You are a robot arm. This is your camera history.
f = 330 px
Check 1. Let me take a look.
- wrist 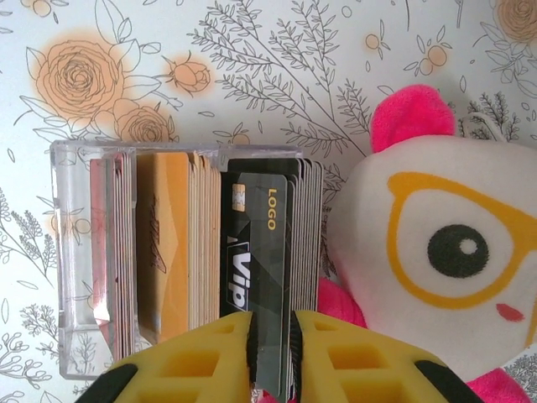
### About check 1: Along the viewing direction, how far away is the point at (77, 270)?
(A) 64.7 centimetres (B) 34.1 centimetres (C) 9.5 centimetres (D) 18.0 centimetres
D

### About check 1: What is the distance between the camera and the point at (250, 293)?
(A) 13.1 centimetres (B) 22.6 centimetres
A

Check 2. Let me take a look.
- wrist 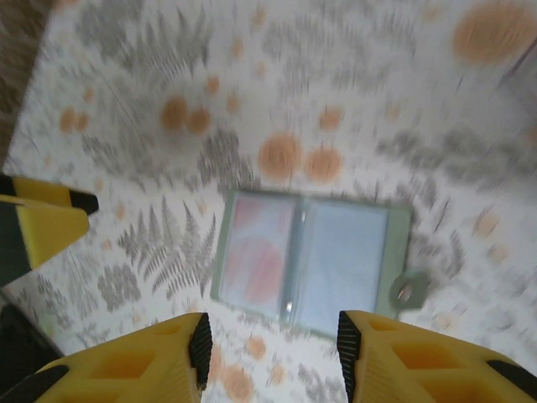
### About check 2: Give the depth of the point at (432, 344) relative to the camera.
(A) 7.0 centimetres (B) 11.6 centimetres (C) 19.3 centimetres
A

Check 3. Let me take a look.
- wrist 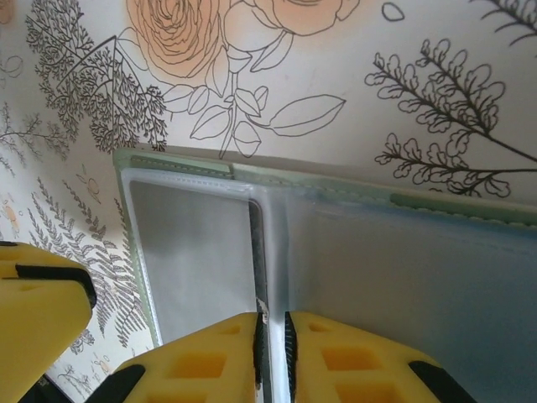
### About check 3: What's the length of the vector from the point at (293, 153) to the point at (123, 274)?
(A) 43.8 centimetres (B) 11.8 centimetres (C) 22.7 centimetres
B

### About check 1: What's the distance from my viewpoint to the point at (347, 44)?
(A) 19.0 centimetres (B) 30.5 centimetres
A

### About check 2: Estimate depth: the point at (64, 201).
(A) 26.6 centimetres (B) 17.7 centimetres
A

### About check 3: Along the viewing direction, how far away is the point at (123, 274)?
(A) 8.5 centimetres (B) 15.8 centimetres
B

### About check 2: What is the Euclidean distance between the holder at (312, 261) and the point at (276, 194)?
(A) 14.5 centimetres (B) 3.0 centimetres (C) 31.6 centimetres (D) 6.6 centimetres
D

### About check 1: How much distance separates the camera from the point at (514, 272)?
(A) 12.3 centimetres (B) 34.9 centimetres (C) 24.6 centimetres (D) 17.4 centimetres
A

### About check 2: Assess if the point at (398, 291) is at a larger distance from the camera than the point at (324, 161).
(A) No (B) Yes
A

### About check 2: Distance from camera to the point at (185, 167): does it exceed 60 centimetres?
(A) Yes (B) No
B

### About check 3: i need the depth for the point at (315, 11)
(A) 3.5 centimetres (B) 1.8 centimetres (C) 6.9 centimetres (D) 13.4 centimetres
C

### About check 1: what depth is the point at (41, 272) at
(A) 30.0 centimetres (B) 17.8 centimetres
B

